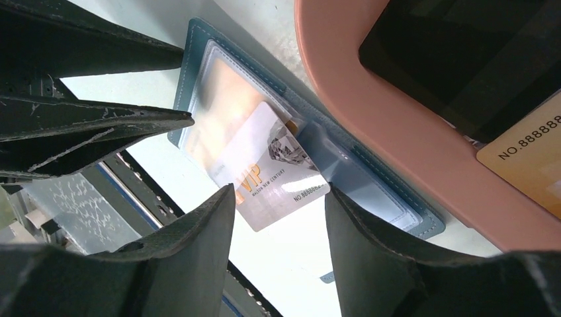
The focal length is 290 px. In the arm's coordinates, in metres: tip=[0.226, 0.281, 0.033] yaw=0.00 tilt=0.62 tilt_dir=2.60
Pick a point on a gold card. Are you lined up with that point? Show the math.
Gold card: at (530, 159)
Where the gripper would land if lowered vertically: (287, 182)
Gap right in the image ~ 0.091 m
Gap up in the image ~ 0.045 m
Image right, in the arm's axes = (cos(yaw), sin(yaw)) = (cos(0.00), sin(0.00)) = (1.000, 0.000)
Image up, in the arm's axes = (-sin(yaw), cos(yaw)) = (0.000, 1.000)
Move = gap right * image right + gap up * image up = 0.091 * (1.000, 0.000) + 0.045 * (0.000, 1.000) = (0.091, 0.045) m
New position = tip + move = (0.226, 0.281) + (0.091, 0.045) = (0.317, 0.326) m
Length of the move = sqrt(0.091**2 + 0.045**2) = 0.102 m
Lined up (within 0.02 m)? 0.102 >= 0.02, so no
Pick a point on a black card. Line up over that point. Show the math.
Black card: at (463, 59)
Where the gripper would land if lowered vertically: (287, 182)
Gap right in the image ~ 0.062 m
Gap up in the image ~ 0.075 m
Image right, in the arm's axes = (cos(yaw), sin(yaw)) = (cos(0.00), sin(0.00)) = (1.000, 0.000)
Image up, in the arm's axes = (-sin(yaw), cos(yaw)) = (0.000, 1.000)
Move = gap right * image right + gap up * image up = 0.062 * (1.000, 0.000) + 0.075 * (0.000, 1.000) = (0.062, 0.075) m
New position = tip + move = (0.226, 0.281) + (0.062, 0.075) = (0.288, 0.356) m
Length of the move = sqrt(0.062**2 + 0.075**2) = 0.097 m
Lined up before the move (within 0.02 m)? 0.097 >= 0.02, so no
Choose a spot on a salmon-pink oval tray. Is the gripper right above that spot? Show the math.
Salmon-pink oval tray: at (370, 112)
Where the gripper would land if lowered vertically: (287, 182)
Gap right in the image ~ 0.041 m
Gap up in the image ~ 0.059 m
Image right, in the arm's axes = (cos(yaw), sin(yaw)) = (cos(0.00), sin(0.00)) = (1.000, 0.000)
Image up, in the arm's axes = (-sin(yaw), cos(yaw)) = (0.000, 1.000)
Move = gap right * image right + gap up * image up = 0.041 * (1.000, 0.000) + 0.059 * (0.000, 1.000) = (0.041, 0.059) m
New position = tip + move = (0.226, 0.281) + (0.041, 0.059) = (0.267, 0.340) m
Length of the move = sqrt(0.041**2 + 0.059**2) = 0.072 m
Lined up (within 0.02 m)? 0.072 >= 0.02, so no
